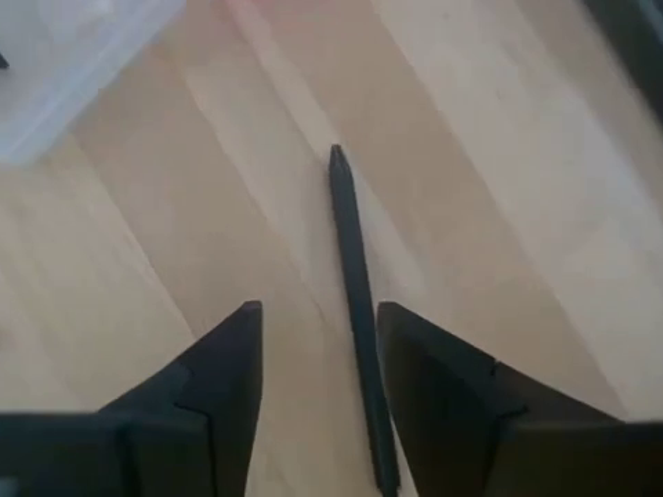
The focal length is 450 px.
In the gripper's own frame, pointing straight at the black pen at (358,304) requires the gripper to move down.
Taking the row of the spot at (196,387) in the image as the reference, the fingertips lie above it.
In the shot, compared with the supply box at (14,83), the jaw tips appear lower.
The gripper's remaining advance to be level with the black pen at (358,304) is 6.4 cm.
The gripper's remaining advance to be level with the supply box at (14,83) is 8.3 cm.
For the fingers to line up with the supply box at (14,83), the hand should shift 10.9 cm to the left.
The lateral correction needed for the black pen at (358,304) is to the right.
